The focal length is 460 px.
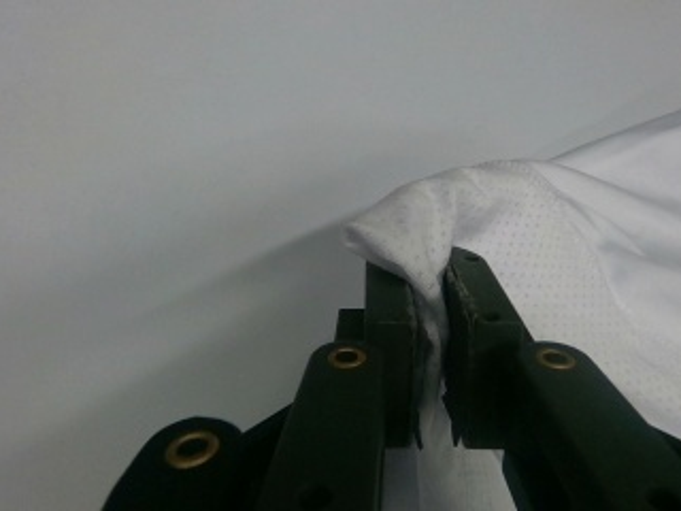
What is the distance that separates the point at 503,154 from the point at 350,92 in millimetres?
63

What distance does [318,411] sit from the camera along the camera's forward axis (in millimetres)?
61

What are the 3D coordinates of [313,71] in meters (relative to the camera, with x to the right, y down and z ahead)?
(-0.010, -0.071, 0.180)

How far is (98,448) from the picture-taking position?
109 mm

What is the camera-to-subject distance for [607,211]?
0.538 feet

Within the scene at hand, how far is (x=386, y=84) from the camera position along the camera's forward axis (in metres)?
0.181

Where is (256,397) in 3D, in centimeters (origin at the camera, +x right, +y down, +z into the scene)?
(-2.1, 3.6, 11.8)

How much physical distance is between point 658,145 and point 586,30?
8.8cm

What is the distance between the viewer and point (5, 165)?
14.2cm

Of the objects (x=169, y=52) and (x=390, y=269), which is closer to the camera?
(x=390, y=269)

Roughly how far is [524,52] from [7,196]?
0.677ft

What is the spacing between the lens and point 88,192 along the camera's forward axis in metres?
0.141

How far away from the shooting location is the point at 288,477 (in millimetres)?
52

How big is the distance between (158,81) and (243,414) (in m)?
0.119

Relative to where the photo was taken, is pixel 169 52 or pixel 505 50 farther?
pixel 505 50

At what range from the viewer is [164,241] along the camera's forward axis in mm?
136

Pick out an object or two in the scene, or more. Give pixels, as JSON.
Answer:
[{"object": "dotted white fabric", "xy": [484, 209]}]
